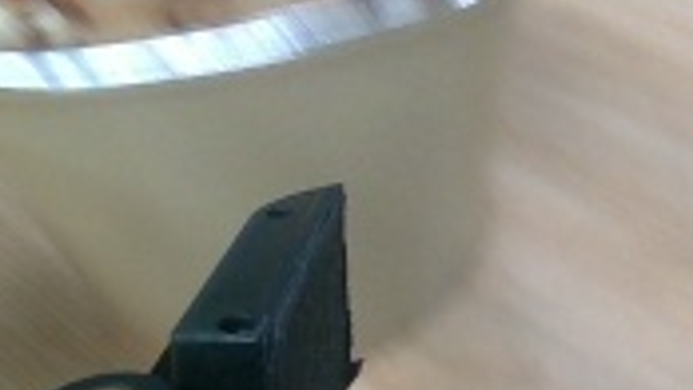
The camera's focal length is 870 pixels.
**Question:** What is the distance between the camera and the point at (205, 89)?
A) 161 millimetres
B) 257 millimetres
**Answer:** A

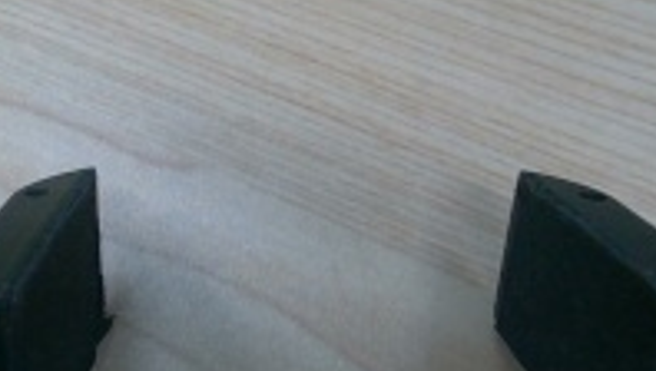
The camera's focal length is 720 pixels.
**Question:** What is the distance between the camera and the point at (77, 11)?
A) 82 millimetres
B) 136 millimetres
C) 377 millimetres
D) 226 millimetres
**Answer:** B

